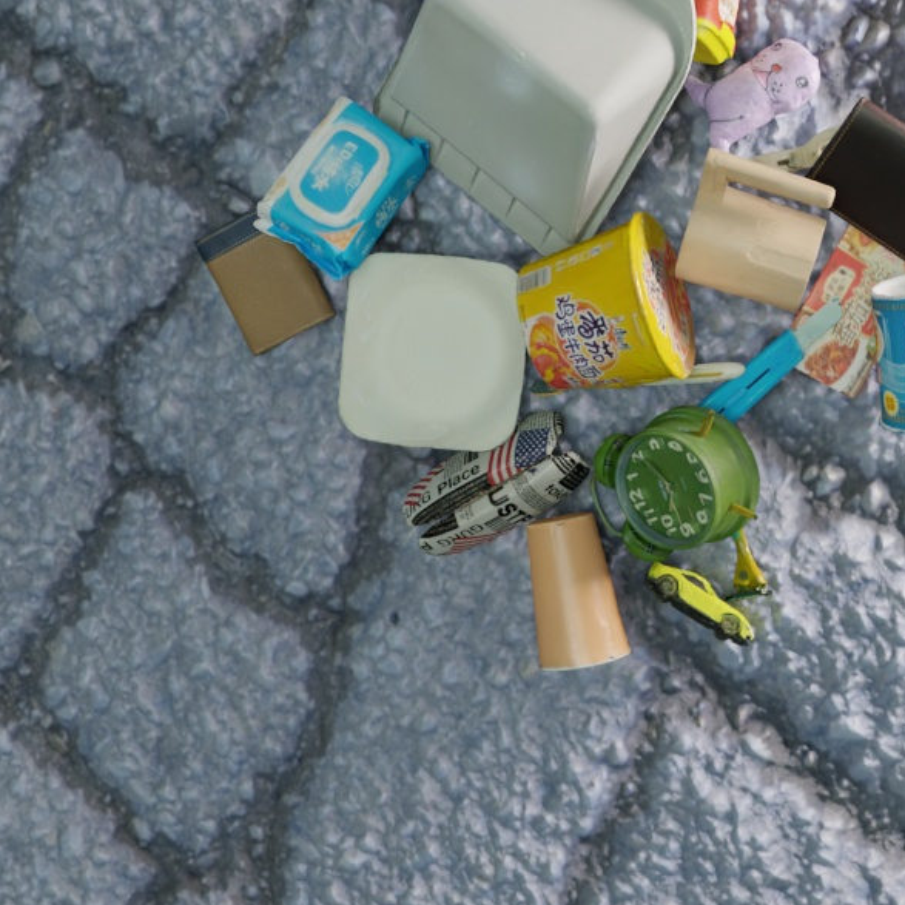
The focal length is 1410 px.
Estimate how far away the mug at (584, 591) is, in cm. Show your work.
Edges: (552, 517), (587, 667)
Physical size ≈ 13.0 cm
Apparent size = √((587 − 552)² + (667 − 517)²) = 154 px
Depth = focal length × physical size ÷ apparent size = 1410 × 13.0 ÷ 154 = 119.0 cm
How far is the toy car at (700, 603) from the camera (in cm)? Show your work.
Edges: (649, 566), (754, 635)
Physical size ≈ 10.6 cm
Apparent size = √((754 − 649)² + (635 − 566)²) = 126 px
Depth = focal length × physical size ÷ apparent size = 1410 × 10.6 ÷ 126 = 118.6 cm
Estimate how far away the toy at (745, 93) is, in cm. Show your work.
Edges: (699, 106), (815, 55)
Physical size ≈ 10.3 cm
Apparent size = √((815 − 699)² + (106 − 55)²) = 127 px
Depth = focal length × physical size ÷ apparent size = 1410 × 10.3 ÷ 127 = 114.4 cm
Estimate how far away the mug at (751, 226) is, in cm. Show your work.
Edges: (774, 165), (735, 295)
Physical size ≈ 10.8 cm
Apparent size = √((774 − 735)² + (295 − 165)²) = 136 px
Depth = focal length × physical size ÷ apparent size = 1410 × 10.8 ÷ 136 = 112.0 cm
